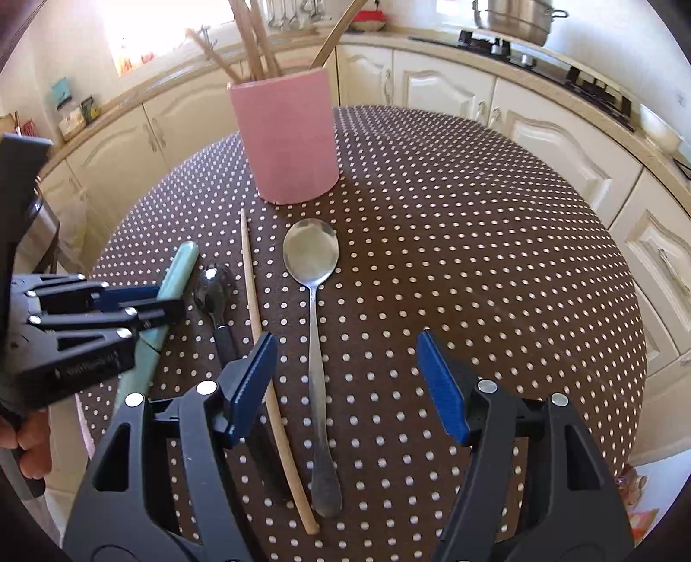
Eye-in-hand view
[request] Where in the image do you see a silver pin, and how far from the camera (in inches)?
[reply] no silver pin in this image
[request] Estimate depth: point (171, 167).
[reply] ~35.2 inches
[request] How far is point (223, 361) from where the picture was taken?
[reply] ~5.3 inches
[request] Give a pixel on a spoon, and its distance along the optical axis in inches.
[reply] (312, 276), 6.5 inches
